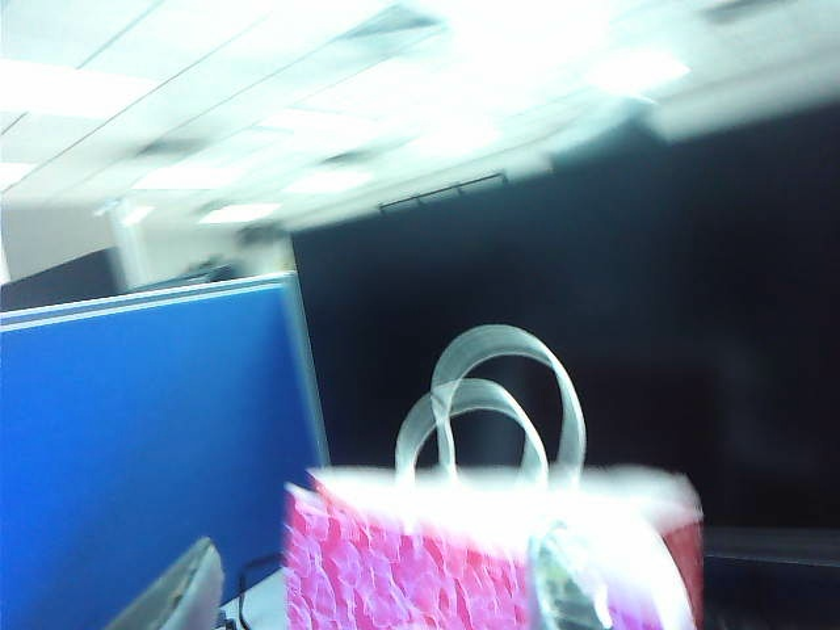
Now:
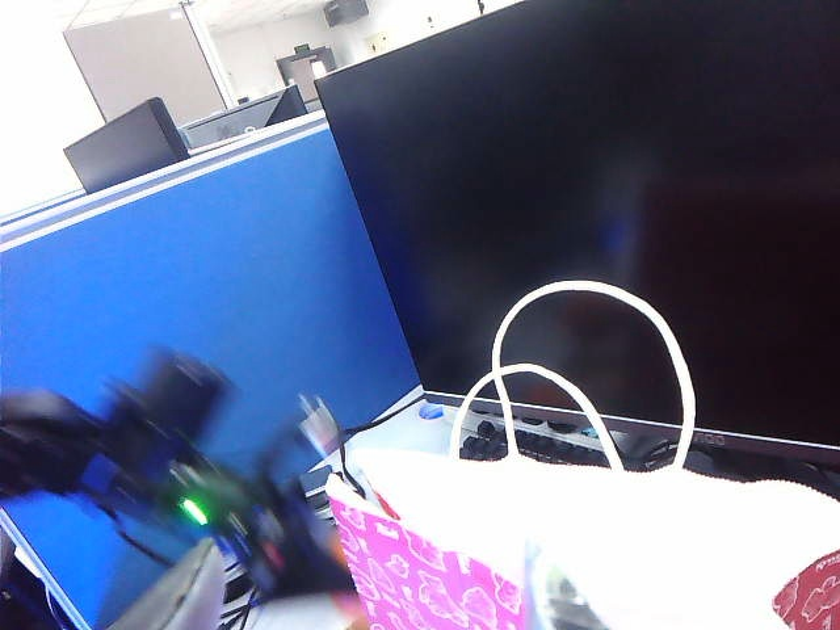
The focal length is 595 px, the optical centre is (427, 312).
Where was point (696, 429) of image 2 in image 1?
hidden
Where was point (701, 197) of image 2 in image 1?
[578, 325]
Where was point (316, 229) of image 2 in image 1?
[247, 372]
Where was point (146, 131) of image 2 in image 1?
[90, 280]
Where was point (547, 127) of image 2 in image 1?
[470, 273]
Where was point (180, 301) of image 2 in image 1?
[108, 418]
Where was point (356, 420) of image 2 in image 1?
[254, 573]
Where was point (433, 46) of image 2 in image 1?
[389, 213]
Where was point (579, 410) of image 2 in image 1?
hidden
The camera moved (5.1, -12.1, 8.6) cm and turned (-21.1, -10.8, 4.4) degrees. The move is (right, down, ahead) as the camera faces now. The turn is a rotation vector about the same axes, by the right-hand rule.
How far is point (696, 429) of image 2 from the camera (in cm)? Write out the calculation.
Same point in image 1: hidden, so can't triangulate
Depth by eye ≈ 48.7 cm
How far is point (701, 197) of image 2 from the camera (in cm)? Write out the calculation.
Same point in image 1: (578, 325)
Lens distortion: small
Without the rotation = (578, 325) rotated by (21.1, 10.8, -4.4) degrees = (713, 70)
Disparity in y = 70 - 197 = -127 px
Pixels from centre = 70 - 312 = -242 px
Depth = (focal length * move down - pixels from centre * move ahead) / disparity = (595 * (-12.1) - (-242) * 8.6) / (-127) = (-7199.5 - (-2081.2)) / (-127) = -5118.3 / (-127) = 40.3 cm
